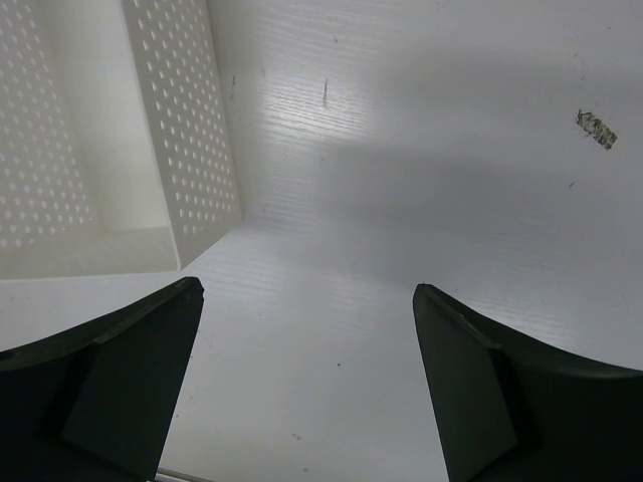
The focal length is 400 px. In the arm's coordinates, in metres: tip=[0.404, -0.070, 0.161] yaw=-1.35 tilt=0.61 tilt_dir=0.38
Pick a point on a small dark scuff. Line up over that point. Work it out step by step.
Small dark scuff: at (588, 121)
Spot straight below the gripper: (337, 212)
Offset right in the picture ≈ 0.159 m
Offset up in the picture ≈ 0.065 m
Picture right, in the arm's axes = (cos(yaw), sin(yaw)) = (cos(-1.35), sin(-1.35)) = (0.219, -0.976)
Picture up, in the arm's axes = (-sin(yaw), cos(yaw)) = (0.976, 0.219)
Move = offset right · picture right + offset up · picture up = 0.159 · (0.219, -0.976) + 0.065 · (0.976, 0.219) = (0.098, -0.141) m
New position = tip + move = (0.404, -0.070) + (0.098, -0.141) = (0.502, -0.211) m
Distance to move = √(0.098² + (-0.141)²) = 0.172 m
Lined up already (within 0.02 m)? 0.172 ≥ 0.02, so no
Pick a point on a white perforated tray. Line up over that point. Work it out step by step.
White perforated tray: at (119, 185)
Spot straight below the gripper: (337, 212)
Offset right in the picture ≈ -0.168 m
Offset up in the picture ≈ 0.017 m
Picture right, in the arm's axes = (cos(yaw), sin(yaw)) = (cos(-1.35), sin(-1.35)) = (0.219, -0.976)
Picture up, in the arm's axes = (-sin(yaw), cos(yaw)) = (0.976, 0.219)
Move = offset right · picture right + offset up · picture up = -0.168 · (0.219, -0.976) + 0.017 · (0.976, 0.219) = (-0.020, 0.168) m
New position = tip + move = (0.404, -0.070) + (-0.020, 0.168) = (0.384, 0.098) m
Distance to move = √((-0.020)² + 0.168²) = 0.169 m
Lined up already (within 0.02 m)? 0.169 ≥ 0.02, so no
